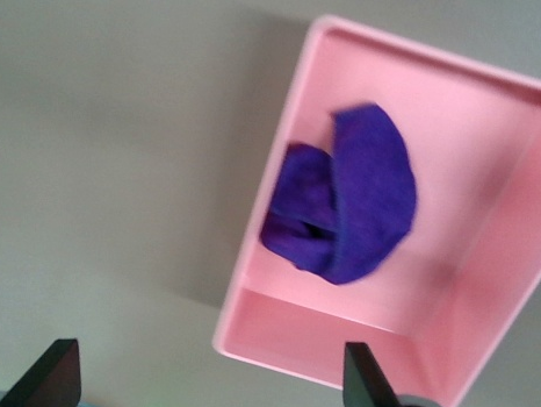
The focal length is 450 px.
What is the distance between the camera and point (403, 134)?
442mm

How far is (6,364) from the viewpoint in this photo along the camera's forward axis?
62.0 centimetres

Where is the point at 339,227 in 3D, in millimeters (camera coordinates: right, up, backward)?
(64, -22, -423)

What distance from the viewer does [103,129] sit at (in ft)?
1.510

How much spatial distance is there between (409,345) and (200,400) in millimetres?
291

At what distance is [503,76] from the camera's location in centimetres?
33.2

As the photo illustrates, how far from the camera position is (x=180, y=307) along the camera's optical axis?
0.553 metres

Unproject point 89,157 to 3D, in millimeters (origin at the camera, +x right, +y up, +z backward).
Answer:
(-196, 50, -475)

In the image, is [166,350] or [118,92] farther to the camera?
[166,350]

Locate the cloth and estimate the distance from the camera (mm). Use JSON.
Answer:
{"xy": [343, 192], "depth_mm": 418}

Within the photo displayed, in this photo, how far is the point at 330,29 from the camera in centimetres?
37.5

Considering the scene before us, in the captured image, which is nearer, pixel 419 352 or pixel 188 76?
pixel 188 76

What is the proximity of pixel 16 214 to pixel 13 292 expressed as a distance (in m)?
0.118

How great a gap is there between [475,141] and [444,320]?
0.200 m

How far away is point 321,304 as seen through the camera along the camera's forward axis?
0.533 metres

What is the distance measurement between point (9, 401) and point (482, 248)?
46.0 cm

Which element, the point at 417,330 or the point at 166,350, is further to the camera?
the point at 166,350

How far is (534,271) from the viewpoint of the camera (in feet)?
1.274
